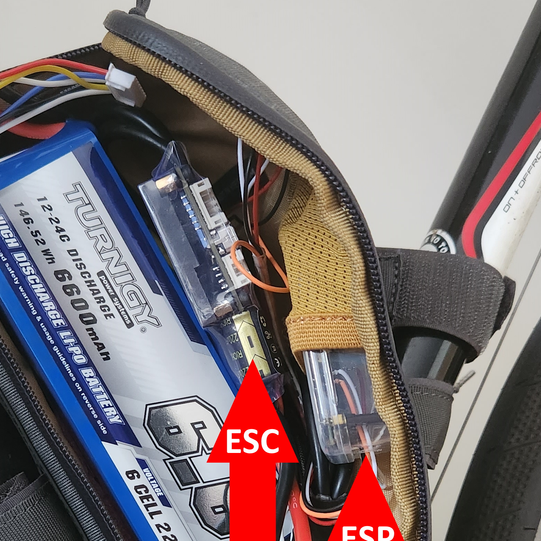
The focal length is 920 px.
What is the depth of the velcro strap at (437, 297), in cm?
33.8
